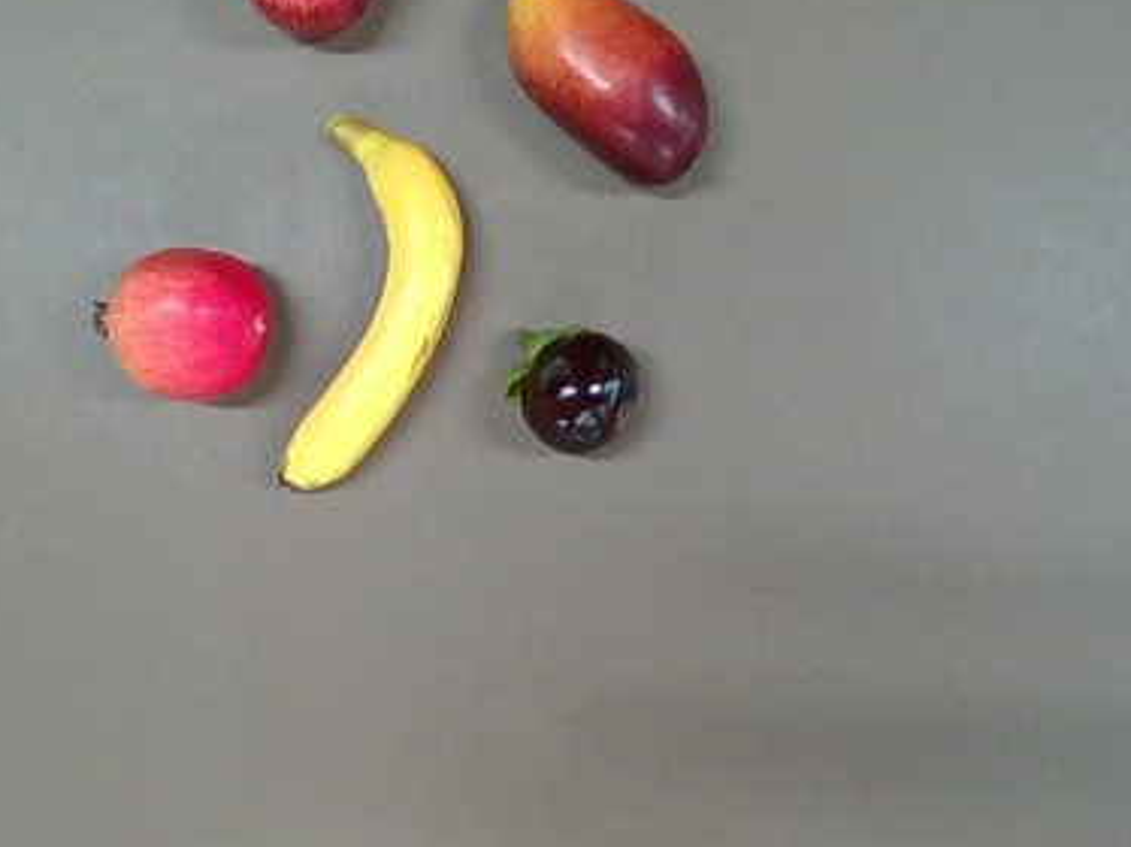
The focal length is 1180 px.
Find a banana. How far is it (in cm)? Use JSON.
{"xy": [355, 409], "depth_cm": 59.2}
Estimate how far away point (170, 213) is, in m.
0.616
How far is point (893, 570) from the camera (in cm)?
62.5
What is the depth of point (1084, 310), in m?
0.599
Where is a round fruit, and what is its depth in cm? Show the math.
Location: (570, 385)
Edges: (509, 390), (636, 390)
Apparent size = 636 - 509 = 127 px
Real size ~ 6.3 cm
Depth = focal length * real size / apparent size = 1180 * 6.3 / 127 = 58.5 cm
